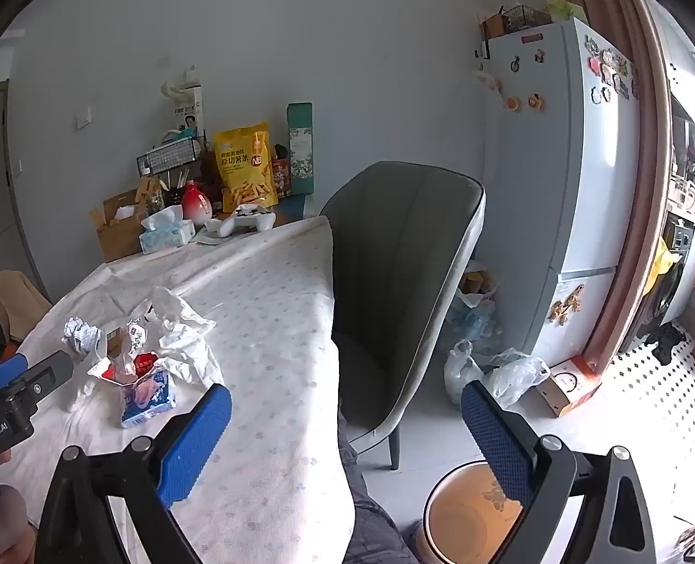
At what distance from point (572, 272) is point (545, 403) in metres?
0.591

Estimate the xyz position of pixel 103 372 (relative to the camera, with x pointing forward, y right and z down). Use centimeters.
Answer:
(21.3, -25.8, 9.1)

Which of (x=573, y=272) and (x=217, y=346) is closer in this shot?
(x=217, y=346)

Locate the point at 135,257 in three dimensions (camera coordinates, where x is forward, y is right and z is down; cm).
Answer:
(61.2, -55.7, -7.6)

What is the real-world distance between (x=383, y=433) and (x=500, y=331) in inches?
31.24

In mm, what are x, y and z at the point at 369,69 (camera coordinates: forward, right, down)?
(892, 85, -819)

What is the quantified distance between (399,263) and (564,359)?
1035mm

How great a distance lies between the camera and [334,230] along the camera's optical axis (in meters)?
0.723

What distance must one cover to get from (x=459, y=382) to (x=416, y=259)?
0.663 m

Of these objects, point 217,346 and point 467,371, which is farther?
point 467,371

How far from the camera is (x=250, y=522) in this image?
0.500 feet

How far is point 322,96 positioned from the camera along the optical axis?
0.934 meters

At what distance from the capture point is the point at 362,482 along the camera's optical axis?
316 mm

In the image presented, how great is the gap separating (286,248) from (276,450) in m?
0.434

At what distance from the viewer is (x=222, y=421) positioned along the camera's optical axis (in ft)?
0.311

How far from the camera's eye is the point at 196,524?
0.142 metres

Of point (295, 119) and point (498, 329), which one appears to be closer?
point (295, 119)

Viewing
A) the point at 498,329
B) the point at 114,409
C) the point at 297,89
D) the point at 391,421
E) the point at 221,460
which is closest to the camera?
the point at 221,460

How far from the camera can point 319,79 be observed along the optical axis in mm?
901

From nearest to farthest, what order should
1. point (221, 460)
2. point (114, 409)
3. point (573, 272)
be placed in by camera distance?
point (221, 460) < point (114, 409) < point (573, 272)

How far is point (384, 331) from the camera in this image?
648 mm

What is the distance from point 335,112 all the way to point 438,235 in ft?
2.576

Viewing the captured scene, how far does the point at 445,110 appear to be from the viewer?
97.7 cm
